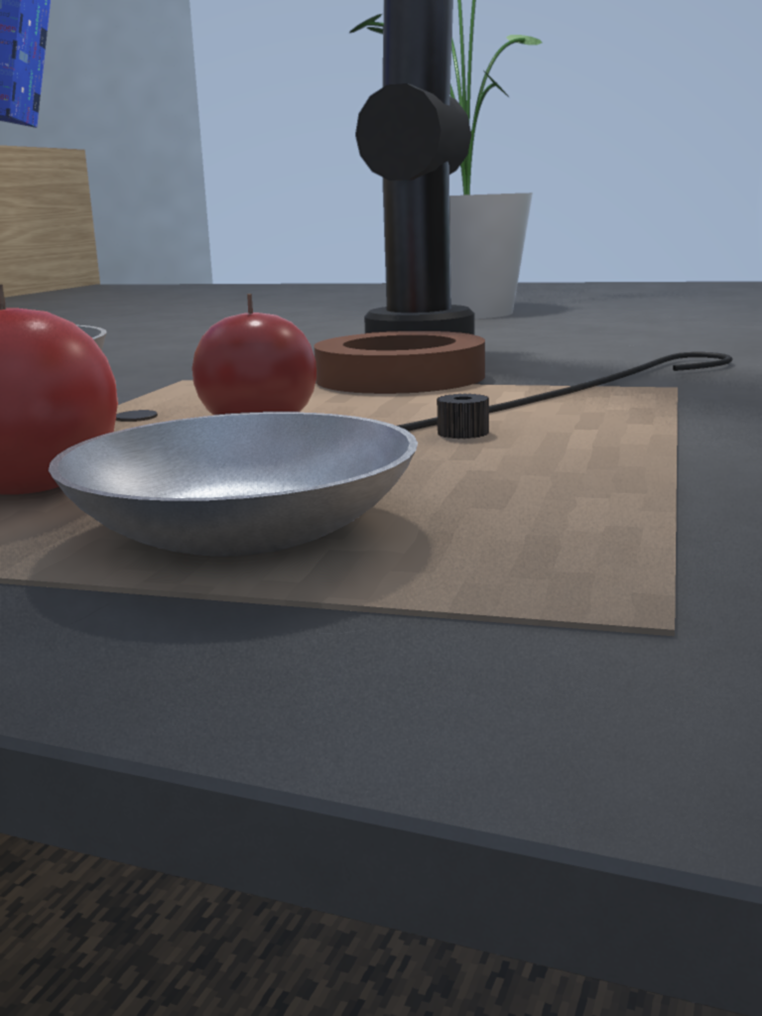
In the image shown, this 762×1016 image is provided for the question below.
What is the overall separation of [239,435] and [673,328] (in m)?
0.574

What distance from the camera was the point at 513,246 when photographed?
3.271ft

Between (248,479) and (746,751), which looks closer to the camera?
(746,751)

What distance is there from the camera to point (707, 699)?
0.241 meters

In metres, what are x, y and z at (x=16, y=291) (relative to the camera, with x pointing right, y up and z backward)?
(-0.546, 0.324, -1.507)

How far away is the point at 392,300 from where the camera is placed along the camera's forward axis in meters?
0.767

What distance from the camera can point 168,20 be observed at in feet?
16.005

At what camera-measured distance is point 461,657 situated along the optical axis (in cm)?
26.8

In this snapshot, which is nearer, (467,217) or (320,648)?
(320,648)

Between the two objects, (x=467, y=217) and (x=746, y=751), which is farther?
(x=467, y=217)

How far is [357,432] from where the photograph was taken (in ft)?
1.333

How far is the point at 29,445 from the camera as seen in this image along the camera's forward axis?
1.303ft

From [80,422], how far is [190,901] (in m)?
0.993

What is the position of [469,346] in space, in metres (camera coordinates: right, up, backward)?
(0.057, 0.103, -0.641)

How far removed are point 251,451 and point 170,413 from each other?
0.615ft

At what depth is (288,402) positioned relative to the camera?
51.9cm

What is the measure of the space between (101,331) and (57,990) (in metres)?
0.843
